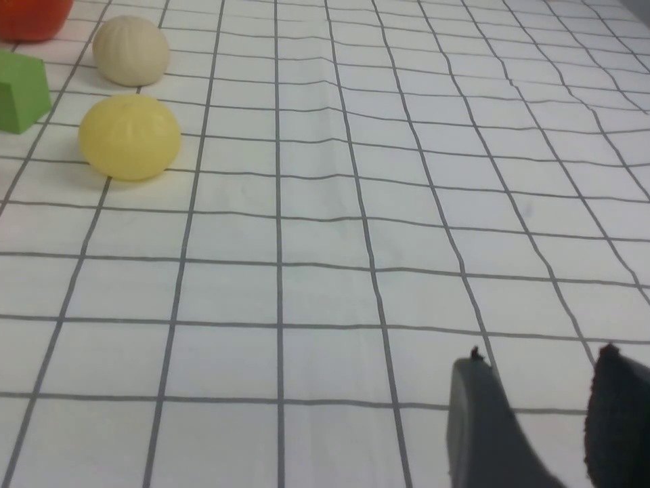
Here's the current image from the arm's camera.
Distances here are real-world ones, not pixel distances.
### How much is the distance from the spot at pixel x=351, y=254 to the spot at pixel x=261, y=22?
approximately 318 mm

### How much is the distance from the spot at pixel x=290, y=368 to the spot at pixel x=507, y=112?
approximately 309 mm

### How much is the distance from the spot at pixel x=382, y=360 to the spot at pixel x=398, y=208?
approximately 119 mm

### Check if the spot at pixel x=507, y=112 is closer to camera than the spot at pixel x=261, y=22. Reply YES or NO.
YES

